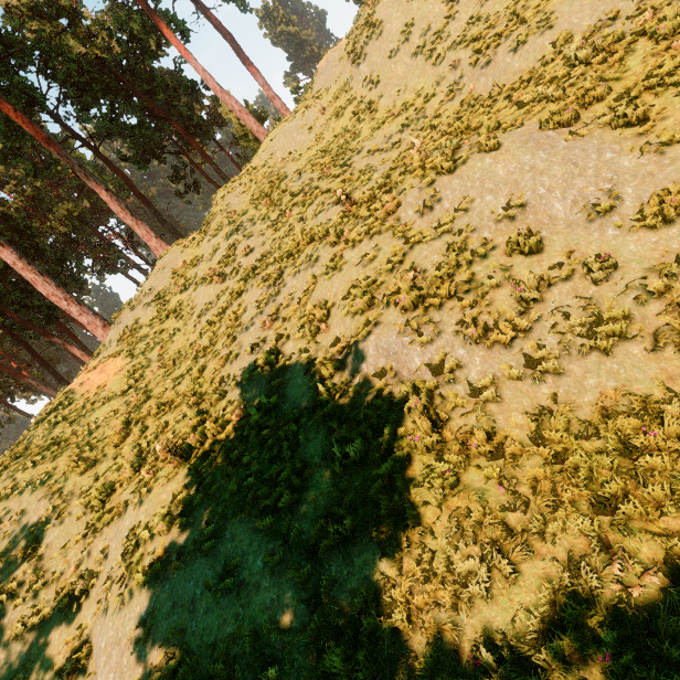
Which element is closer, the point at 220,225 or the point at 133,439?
the point at 133,439

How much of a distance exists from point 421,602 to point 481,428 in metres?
2.42

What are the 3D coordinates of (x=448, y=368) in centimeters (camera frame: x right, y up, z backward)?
(190, -49, -618)

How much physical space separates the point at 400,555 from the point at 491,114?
11652mm

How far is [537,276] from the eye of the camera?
618 cm

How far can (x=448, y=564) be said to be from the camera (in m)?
4.41

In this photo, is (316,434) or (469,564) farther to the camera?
(316,434)

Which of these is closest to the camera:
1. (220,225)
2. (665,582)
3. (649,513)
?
(665,582)

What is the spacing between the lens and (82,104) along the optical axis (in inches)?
1184

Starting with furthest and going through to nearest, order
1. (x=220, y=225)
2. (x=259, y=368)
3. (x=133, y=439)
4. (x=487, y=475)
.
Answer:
(x=220, y=225) > (x=133, y=439) > (x=259, y=368) > (x=487, y=475)

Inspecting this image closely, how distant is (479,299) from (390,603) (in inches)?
197

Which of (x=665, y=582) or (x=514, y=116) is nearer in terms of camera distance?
(x=665, y=582)

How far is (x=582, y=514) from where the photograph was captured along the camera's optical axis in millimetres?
4225

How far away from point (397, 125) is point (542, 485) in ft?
49.0

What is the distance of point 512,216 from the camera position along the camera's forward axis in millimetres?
7317

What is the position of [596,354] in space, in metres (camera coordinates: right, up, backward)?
(3.87, -0.22, -5.32)

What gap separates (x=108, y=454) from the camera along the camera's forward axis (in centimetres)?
1145

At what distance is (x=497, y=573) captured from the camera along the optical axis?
4199mm

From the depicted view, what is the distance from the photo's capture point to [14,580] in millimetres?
9265

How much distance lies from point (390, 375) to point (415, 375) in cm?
49

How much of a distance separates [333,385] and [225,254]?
1115cm

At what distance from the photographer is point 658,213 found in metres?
5.76

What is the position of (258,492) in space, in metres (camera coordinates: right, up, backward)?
(-1.49, -2.80, -6.48)
